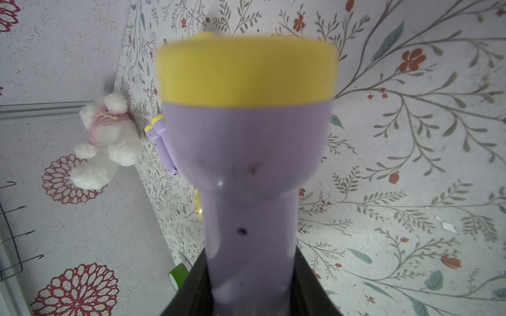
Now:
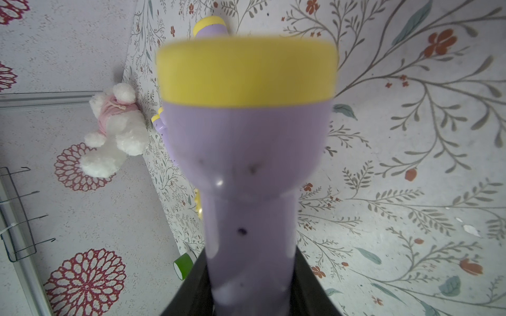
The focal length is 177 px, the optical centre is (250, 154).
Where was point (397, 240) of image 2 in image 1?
[385, 239]
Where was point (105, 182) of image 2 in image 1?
[96, 193]
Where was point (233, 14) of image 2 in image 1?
[225, 29]
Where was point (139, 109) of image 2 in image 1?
[131, 119]
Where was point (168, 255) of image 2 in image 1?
[162, 266]
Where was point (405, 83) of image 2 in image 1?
[384, 95]
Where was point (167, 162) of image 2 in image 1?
[161, 171]
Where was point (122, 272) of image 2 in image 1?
[115, 286]
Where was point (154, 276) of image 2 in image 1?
[148, 289]
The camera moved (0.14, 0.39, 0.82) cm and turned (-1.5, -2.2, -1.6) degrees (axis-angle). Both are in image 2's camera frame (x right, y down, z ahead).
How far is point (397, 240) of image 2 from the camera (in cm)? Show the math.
Same point in image 1: (385, 239)
Lens distortion: small, but non-square pixels can throw off triangulation
Depth ~ 17.5 cm
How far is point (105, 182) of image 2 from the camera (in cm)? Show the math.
Same point in image 1: (96, 193)
Lens distortion: small
Without the rotation = (96, 193) rotated by (1.5, 2.2, 1.6) degrees = (107, 183)
Shift in x = 107 - 105 = 2 px, too small to triangulate
Depth ~ 67.1 cm
